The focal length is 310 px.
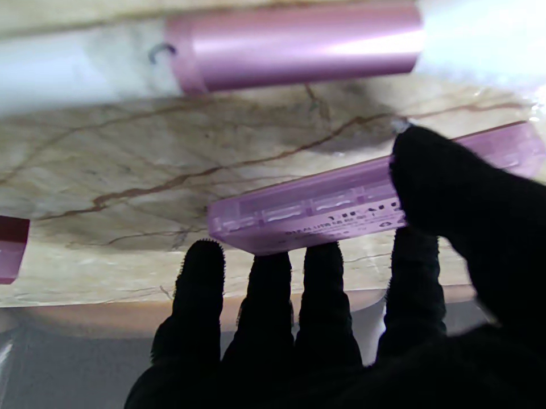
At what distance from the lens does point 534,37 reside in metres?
0.063

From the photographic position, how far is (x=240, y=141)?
94mm

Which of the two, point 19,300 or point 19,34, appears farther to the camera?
point 19,300

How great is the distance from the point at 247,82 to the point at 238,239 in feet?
0.243

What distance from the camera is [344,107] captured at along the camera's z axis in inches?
3.24

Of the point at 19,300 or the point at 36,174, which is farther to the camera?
the point at 19,300

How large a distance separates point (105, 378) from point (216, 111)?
289 mm

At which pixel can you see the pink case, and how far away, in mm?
(309, 213), 109 mm

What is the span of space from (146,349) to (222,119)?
28.5cm

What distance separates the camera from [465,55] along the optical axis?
67mm

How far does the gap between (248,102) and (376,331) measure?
41.4 centimetres

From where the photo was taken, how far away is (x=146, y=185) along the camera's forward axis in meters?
0.115

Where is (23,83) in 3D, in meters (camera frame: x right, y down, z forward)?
(-0.046, -0.022, 0.062)

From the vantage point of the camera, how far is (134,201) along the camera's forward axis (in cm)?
12.7

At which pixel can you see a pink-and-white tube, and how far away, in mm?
[294,45], 56 mm

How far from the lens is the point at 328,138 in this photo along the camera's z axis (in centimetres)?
9.6

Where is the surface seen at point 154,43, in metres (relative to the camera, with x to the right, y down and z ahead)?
(-0.021, -0.029, 0.058)

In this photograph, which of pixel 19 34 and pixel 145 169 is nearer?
pixel 19 34

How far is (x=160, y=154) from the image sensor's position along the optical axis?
0.098 meters
